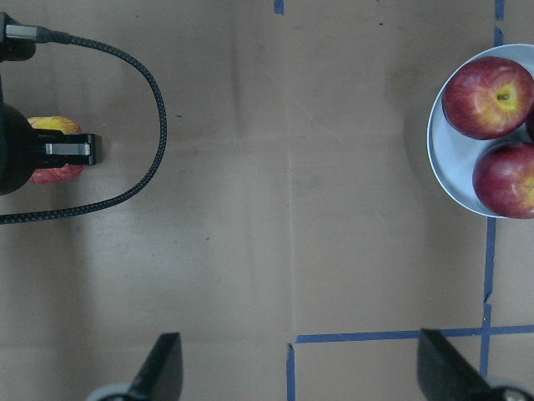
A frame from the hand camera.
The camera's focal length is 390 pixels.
<question>Looking down the gripper's axis, how far ahead of the tips is the apple at (488,96)?</question>
<answer>21.1 centimeters</answer>
<question>If the gripper were to line up with the apple at (488,96), would it shift left or right?</question>
<answer>right</answer>
